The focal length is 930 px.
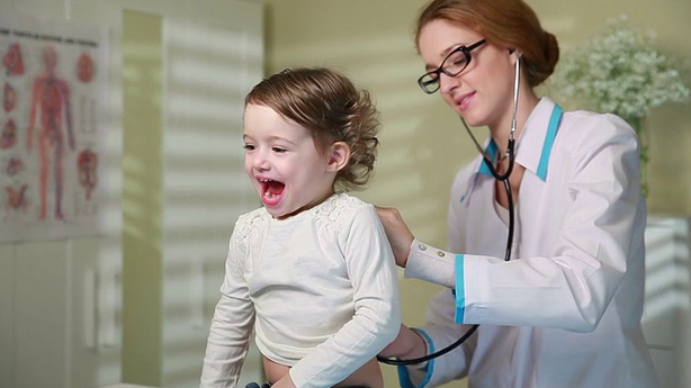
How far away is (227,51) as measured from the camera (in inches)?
129

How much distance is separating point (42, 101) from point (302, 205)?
4.86ft

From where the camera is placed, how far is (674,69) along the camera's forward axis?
2741mm

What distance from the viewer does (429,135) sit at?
3410 millimetres

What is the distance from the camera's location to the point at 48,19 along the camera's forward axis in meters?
2.59

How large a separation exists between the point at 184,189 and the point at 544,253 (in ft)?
5.35

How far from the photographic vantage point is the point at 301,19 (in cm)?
374

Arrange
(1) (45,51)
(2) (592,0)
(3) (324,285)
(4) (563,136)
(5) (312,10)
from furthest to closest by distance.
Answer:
1. (5) (312,10)
2. (2) (592,0)
3. (1) (45,51)
4. (4) (563,136)
5. (3) (324,285)

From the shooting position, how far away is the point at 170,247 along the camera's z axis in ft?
9.92

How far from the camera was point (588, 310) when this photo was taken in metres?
1.42

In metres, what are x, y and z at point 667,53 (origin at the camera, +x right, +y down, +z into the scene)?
(1.00, -0.43, 2.87)

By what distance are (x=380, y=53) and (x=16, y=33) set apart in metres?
1.45

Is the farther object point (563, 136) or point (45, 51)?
point (45, 51)

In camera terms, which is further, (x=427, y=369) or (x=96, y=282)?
(x=96, y=282)

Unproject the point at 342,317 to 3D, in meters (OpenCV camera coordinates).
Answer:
(0.00, 0.17, 1.29)

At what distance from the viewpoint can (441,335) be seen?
70.3 inches

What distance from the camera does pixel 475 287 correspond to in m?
1.42

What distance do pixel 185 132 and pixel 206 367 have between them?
178 centimetres

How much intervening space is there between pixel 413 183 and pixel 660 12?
1051 millimetres

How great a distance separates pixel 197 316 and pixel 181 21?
0.98m

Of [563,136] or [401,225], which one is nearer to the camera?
[401,225]

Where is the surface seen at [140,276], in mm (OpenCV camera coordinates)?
(-644, 257, 2922)

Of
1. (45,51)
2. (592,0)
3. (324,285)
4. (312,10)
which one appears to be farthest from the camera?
(312,10)
